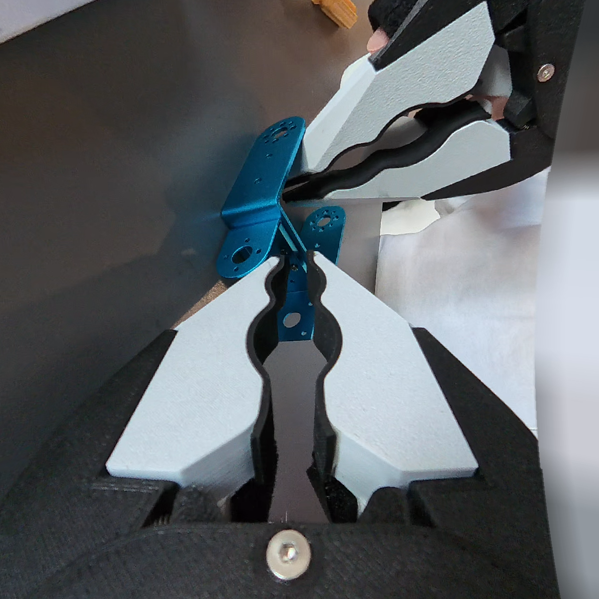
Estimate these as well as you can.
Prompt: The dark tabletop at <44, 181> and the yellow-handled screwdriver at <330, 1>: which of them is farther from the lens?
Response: The yellow-handled screwdriver

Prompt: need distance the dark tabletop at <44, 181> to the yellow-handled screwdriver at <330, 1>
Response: About 26.5 centimeters

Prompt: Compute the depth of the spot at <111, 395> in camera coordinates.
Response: About 7.9 centimeters

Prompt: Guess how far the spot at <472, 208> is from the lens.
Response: About 33.4 centimeters

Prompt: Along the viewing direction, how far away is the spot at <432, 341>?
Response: About 9.1 centimeters

